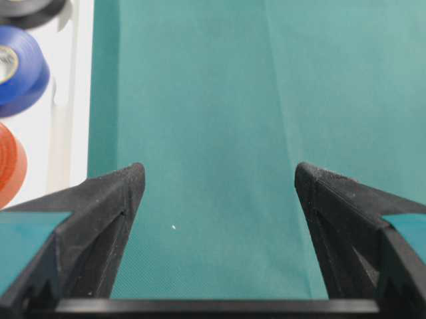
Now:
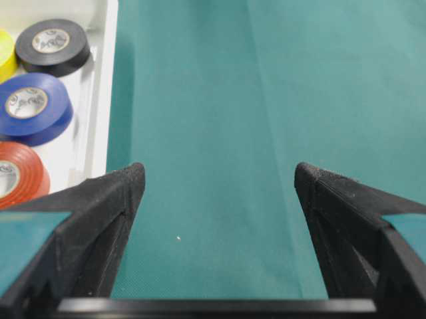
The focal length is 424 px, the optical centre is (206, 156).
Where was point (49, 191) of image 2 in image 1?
[27, 172]
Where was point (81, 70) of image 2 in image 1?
[56, 20]
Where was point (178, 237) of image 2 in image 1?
[176, 227]
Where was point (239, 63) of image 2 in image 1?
[242, 11]
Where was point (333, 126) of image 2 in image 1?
[349, 93]
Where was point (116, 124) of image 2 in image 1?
[100, 89]
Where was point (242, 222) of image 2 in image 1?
[245, 208]
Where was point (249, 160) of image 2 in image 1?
[253, 134]
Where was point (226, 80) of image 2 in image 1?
[228, 34]
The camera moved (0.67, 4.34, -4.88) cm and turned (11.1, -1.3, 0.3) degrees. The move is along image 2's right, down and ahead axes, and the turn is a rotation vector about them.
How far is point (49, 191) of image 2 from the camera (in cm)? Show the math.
Same point in image 1: (27, 172)
Lens distortion: small
With the camera's turn undone = (27, 172) rotated by (-11.1, 1.3, -0.3) degrees = (34, 256)
Disparity in y = 256 - 191 = 65 px
Pixels from centre = 256 - 156 = 100 px
Depth = (focal length * move down - pixels from centre * move ahead) / disparity = (424 * 4.34 - 100 * (-4.88)) / 65 = (1840.16 - (-488)) / 65 = 2328.16 / 65 = 35.8 cm
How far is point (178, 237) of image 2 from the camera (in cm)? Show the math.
Same point in image 1: (176, 227)
Lens distortion: small
With the camera's turn undone = (176, 227) rotated by (-11.1, 1.3, -0.3) degrees = (185, 315)
Disparity in y = 315 - 237 = 78 px
Pixels from centre = 315 - 156 = 159 px
Depth = (focal length * move down - pixels from centre * move ahead) / disparity = (424 * 4.34 - 159 * (-4.88)) / 78 = (1840.16 - (-775.92)) / 78 = 2616.08 / 78 = 33.5 cm
